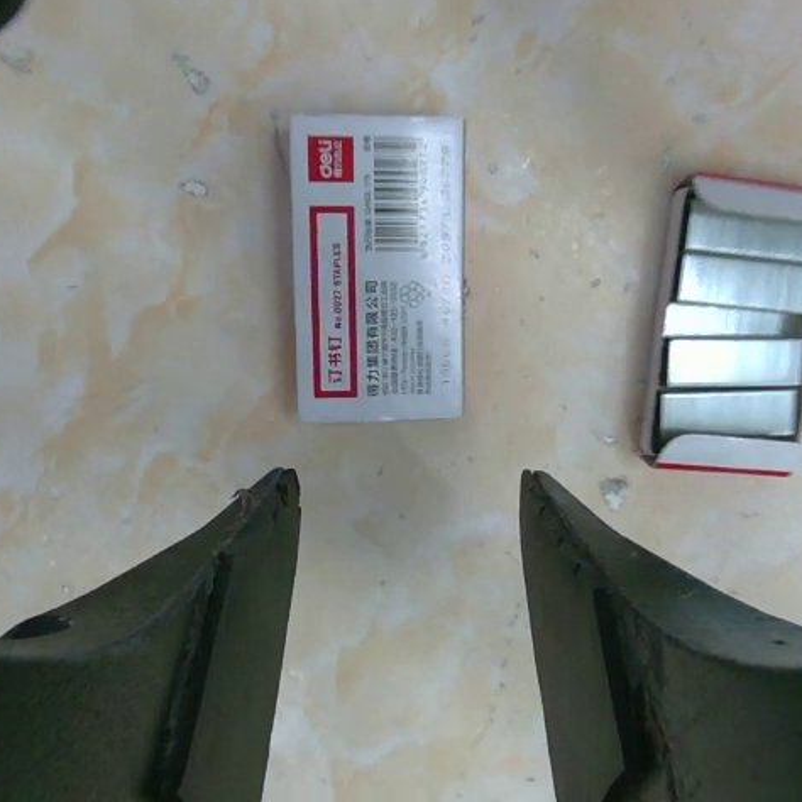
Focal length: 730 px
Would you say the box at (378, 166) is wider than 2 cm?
yes
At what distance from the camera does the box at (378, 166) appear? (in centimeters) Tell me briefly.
Roughly 16.3 cm.
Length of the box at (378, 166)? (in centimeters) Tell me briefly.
around 6.8 cm
